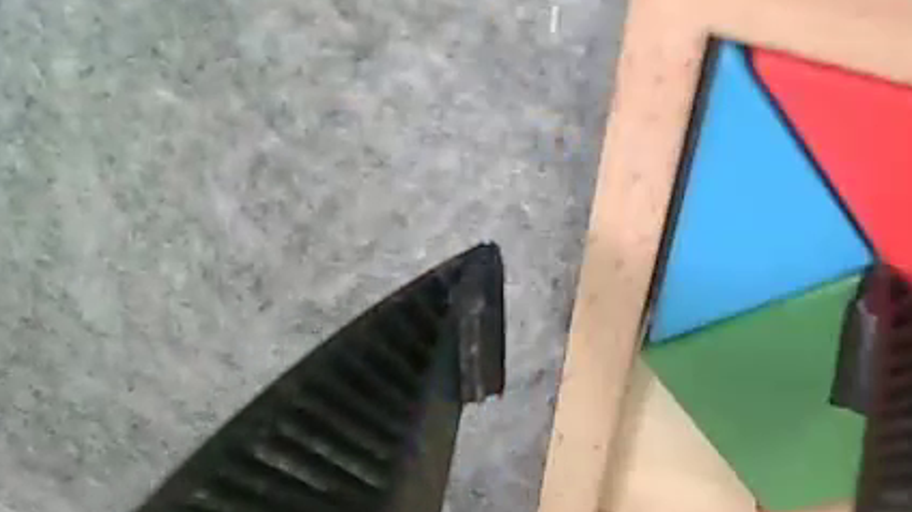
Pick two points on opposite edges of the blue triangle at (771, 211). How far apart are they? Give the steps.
Physical size ~ 2.5 cm
Endpoints: (684, 190), (857, 232)
Size in pixels = sqrt((857 - 684)**2 + (232 - 190)**2) = 178 px
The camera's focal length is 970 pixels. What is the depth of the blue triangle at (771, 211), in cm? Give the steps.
Distance = focal length * physical size / size in pixels = 970 * 2.5 / 178 = 13.6 cm
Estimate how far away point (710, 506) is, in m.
0.18
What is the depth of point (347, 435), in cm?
9.6
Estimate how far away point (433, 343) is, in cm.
11.2
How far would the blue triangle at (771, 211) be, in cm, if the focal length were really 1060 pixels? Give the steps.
Distance = focal length * physical size / size in pixels = 1060 * 2.5 / 178 = 14.9 cm
